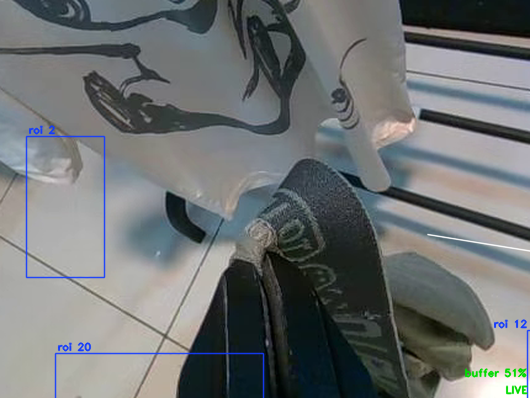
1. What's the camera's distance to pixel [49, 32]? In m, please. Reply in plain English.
0.392 m, roughly.
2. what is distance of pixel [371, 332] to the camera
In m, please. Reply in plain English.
Estimated at 0.129 m.
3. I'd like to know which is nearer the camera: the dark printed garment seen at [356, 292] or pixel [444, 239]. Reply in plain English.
The dark printed garment seen at [356, 292], by the look of it.
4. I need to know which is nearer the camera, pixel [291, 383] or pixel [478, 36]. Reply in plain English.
Should be pixel [291, 383].
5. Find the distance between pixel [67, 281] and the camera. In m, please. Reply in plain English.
Somewhere near 0.942 m.
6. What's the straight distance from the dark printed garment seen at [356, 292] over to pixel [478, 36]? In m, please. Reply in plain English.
Close to 0.853 m.
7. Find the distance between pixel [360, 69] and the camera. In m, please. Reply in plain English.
The depth is 0.478 m.
